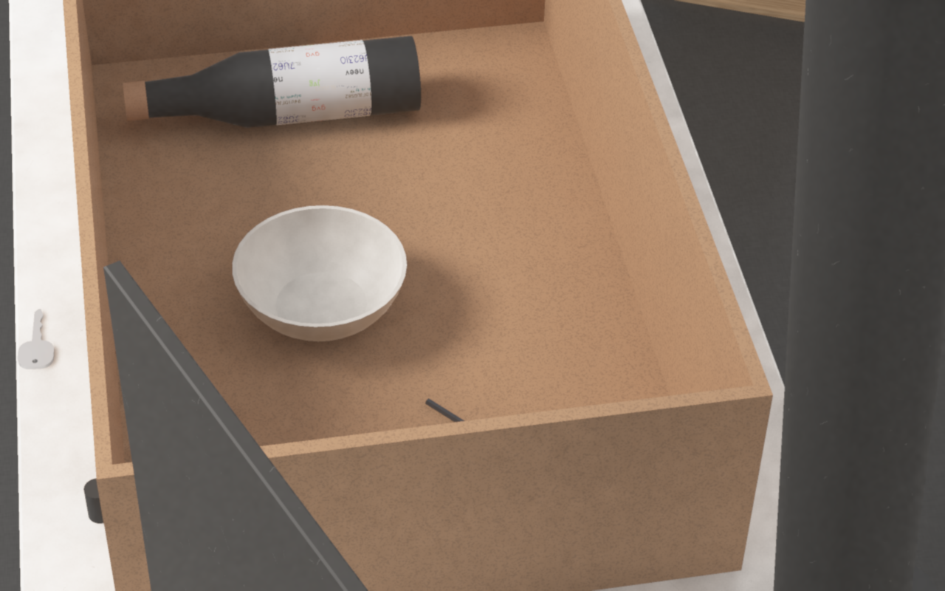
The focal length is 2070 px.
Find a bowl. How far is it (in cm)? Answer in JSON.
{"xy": [320, 272], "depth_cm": 153.5}
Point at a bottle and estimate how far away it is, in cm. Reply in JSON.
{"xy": [289, 85], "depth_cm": 161.8}
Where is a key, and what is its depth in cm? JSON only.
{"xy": [36, 348], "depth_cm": 148.1}
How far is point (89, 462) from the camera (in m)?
1.41
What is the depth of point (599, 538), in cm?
130.5
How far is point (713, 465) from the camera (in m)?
1.27
